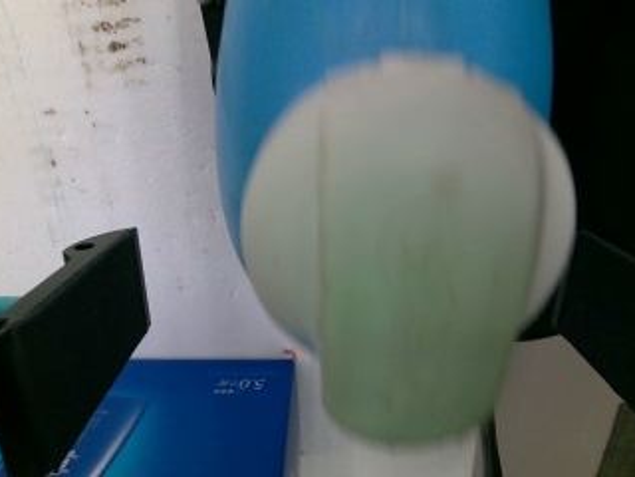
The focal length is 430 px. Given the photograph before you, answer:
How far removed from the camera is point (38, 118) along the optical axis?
0.265 metres

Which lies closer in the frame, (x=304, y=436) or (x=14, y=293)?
(x=14, y=293)

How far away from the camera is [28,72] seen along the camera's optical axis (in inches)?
10.09

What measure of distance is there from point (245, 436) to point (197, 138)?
0.599 ft

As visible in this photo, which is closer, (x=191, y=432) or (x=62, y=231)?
(x=191, y=432)

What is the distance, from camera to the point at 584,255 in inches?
3.51

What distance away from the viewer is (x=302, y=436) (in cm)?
34.7

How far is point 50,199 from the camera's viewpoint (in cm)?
28.3

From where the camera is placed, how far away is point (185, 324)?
31.4 centimetres

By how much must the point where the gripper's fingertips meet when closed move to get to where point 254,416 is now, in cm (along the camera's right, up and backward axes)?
(-4.7, -10.8, -15.5)

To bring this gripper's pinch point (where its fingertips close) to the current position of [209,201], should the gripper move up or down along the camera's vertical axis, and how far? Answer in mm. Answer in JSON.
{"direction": "up", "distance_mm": 26}

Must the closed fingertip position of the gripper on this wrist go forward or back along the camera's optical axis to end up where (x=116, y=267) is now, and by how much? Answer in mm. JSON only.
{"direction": "back", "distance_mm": 27}

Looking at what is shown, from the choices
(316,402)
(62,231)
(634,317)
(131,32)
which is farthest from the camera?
(316,402)

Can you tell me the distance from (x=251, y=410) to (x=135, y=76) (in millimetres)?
217

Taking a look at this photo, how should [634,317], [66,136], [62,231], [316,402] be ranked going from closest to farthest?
1. [634,317]
2. [66,136]
3. [62,231]
4. [316,402]

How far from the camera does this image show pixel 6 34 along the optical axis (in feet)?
0.818

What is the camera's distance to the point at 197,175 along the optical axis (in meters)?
0.277

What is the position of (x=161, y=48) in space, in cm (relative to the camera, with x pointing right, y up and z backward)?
(-9.2, 11.2, -25.1)

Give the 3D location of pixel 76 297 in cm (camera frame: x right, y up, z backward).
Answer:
(-4.0, -1.0, -7.1)

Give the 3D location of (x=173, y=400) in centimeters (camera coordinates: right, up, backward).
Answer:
(-9.4, -10.6, -28.0)

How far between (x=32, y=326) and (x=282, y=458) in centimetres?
20.9

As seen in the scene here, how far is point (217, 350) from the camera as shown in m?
0.321

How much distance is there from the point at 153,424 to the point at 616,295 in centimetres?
25.9

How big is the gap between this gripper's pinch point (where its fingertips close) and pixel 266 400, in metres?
0.201

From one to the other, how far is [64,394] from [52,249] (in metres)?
0.270

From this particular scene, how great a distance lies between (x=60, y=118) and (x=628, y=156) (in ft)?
1.287

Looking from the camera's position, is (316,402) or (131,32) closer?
(131,32)
